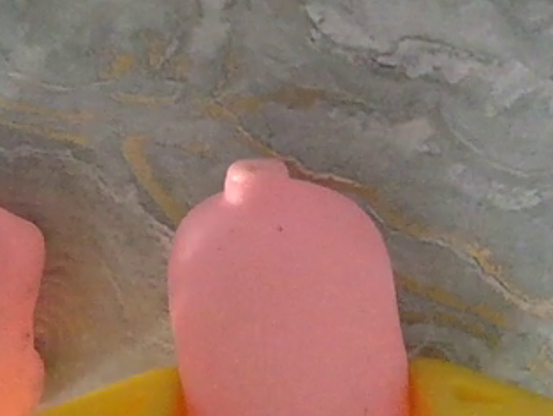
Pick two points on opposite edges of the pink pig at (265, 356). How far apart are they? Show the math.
Real span ≈ 2.7 cm
Edges: (178, 356), (405, 356)
Span in pixels = 405 − 178 = 227 px
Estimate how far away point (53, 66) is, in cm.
10.2
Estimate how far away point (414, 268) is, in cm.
9.9
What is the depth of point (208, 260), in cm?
7.7
